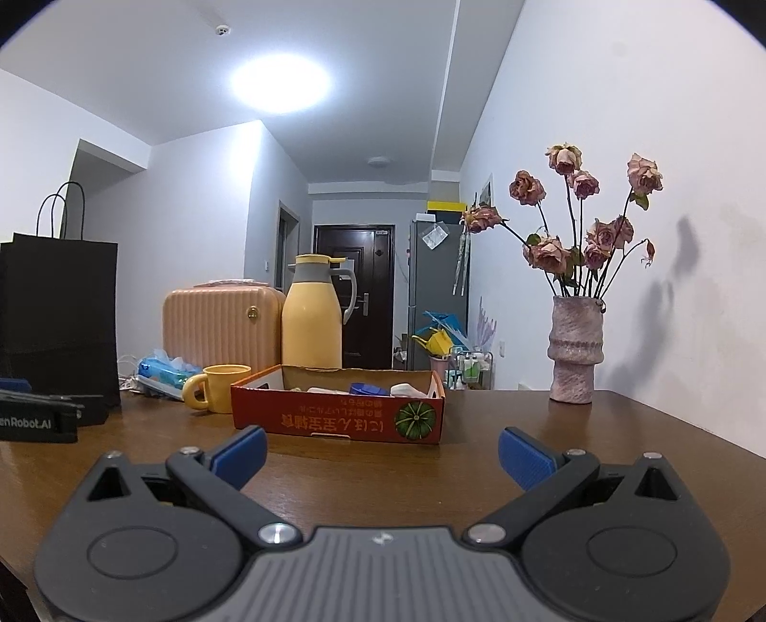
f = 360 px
Which side of the image has the yellow mug in it, right or left?

Left

If the yellow mug were pushed to the left in the image, would it end up nearer the photo's centre?

No

